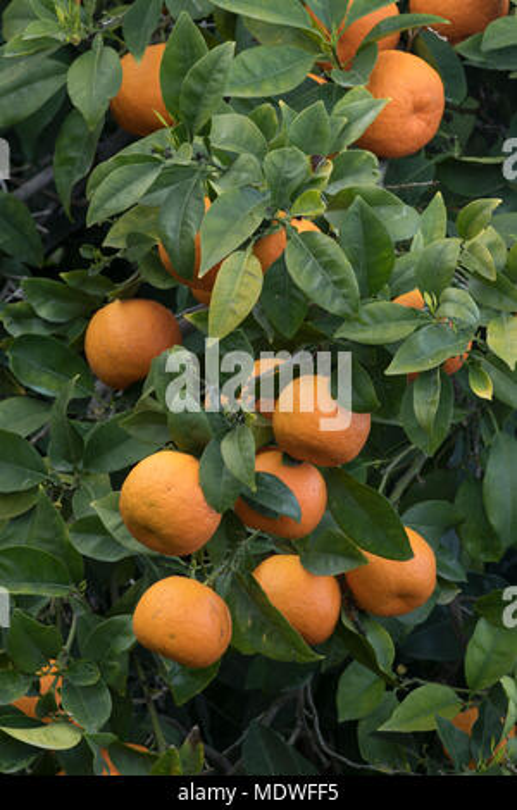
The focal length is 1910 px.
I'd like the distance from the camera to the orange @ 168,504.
About 3.9 feet.
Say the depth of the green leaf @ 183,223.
About 4.1 feet.
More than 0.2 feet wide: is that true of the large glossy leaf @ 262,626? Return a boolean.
False
